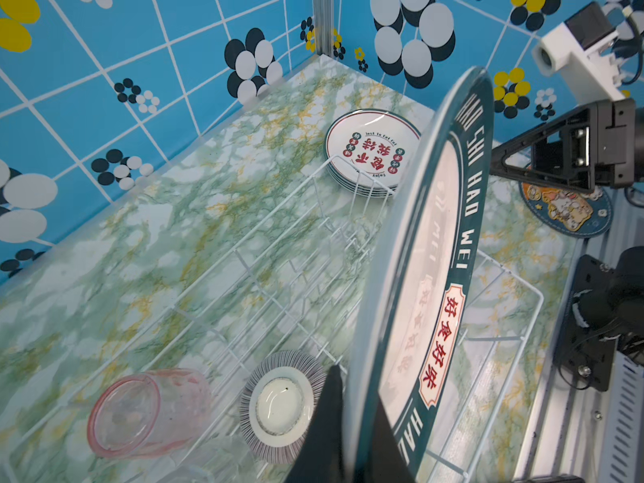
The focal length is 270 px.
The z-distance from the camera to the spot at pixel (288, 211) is 50.5 cm.
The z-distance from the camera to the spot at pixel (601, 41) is 19.8 cm.
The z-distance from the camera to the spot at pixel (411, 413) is 15.5 cm.
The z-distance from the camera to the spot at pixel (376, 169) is 51.0 cm.
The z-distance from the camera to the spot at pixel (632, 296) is 29.0 cm.
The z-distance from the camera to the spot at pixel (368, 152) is 53.0 cm.
